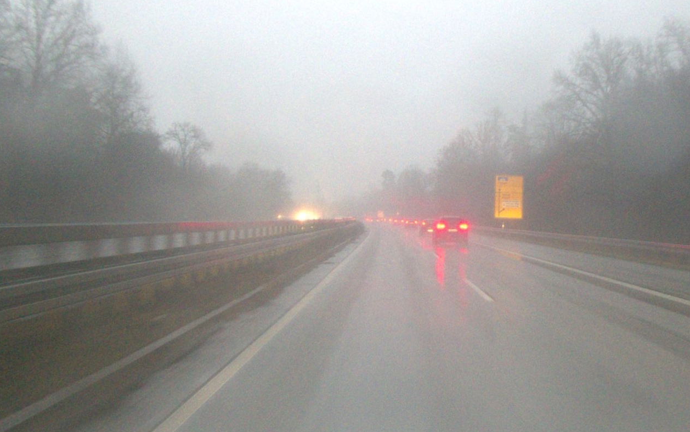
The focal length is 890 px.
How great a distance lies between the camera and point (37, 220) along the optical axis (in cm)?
908

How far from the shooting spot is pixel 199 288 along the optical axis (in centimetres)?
1672

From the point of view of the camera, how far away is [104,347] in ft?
31.3

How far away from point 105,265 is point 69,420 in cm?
497

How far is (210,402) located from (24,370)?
184cm

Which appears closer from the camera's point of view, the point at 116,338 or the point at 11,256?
the point at 11,256

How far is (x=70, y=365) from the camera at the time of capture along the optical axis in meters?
8.49

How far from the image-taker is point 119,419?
6851mm

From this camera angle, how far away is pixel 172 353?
9847 mm

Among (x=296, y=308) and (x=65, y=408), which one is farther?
(x=296, y=308)

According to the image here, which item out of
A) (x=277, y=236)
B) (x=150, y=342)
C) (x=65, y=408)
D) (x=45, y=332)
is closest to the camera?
(x=65, y=408)

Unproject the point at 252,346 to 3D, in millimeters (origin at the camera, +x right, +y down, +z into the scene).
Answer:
(-1089, 1468, 10631)

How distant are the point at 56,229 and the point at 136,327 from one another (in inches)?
73.7

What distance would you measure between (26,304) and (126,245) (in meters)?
4.31

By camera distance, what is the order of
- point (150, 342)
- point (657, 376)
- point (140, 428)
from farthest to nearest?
point (150, 342) > point (657, 376) > point (140, 428)

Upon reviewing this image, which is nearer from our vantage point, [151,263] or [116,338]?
[116,338]

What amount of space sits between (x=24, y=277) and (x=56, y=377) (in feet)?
8.95

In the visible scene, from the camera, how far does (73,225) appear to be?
10056mm

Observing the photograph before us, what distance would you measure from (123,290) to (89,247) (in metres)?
1.25

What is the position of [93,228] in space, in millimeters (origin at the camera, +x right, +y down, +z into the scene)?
(-3001, 145, 10914)

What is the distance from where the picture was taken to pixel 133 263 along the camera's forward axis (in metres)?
13.1

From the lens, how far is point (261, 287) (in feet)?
56.0

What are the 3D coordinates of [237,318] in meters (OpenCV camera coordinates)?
(-1.63, 1.49, 13.66)
